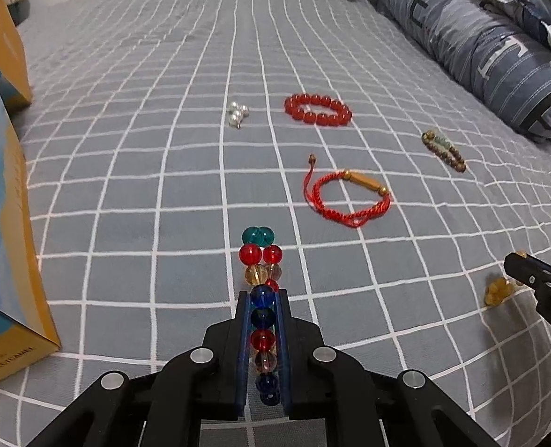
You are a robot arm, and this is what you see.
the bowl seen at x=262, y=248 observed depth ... Not found
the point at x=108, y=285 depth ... 16.1 cm
